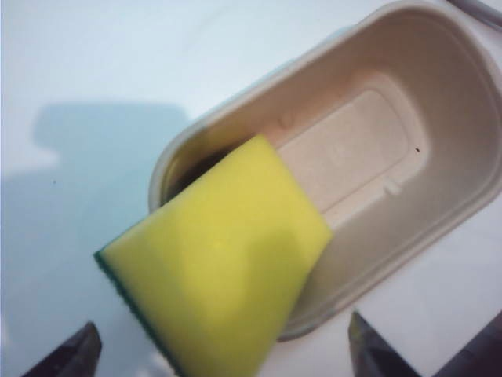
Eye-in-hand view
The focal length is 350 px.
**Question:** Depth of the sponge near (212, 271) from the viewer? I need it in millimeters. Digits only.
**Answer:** 139

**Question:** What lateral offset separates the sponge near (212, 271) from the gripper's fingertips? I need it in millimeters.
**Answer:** left: 9

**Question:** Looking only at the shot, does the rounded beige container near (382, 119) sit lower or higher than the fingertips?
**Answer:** higher

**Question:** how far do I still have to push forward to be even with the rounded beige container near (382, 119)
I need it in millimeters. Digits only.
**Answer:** 157

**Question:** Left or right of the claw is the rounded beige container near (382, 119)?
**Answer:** right

